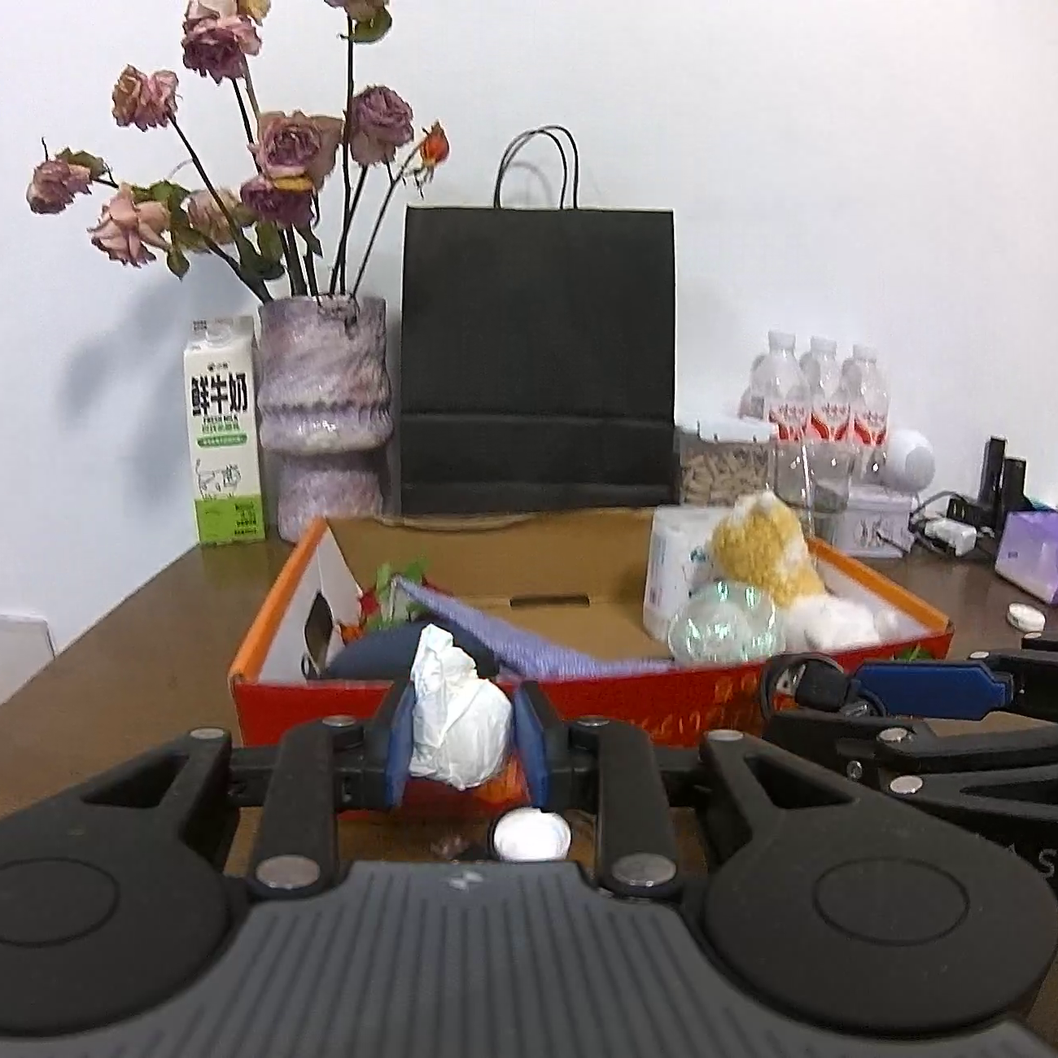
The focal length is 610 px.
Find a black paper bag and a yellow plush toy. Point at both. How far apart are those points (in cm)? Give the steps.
Black paper bag: pixel (538, 321), depth ~ 53.1 cm
Yellow plush toy: pixel (759, 545), depth ~ 31.0 cm
Gap in the image plane ~ 22.7 cm
Depth gap = 53.1 - 31.0 = 22.1 cm
Distance = sqrt(gap in the image plane**2 + depth gap**2) = sqrt(22.7**2 + 22.1**2) = 31.7 cm
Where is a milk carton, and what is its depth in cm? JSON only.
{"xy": [217, 358], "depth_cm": 55.5}
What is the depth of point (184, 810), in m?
0.069
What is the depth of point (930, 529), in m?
0.577
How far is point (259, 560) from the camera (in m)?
0.556
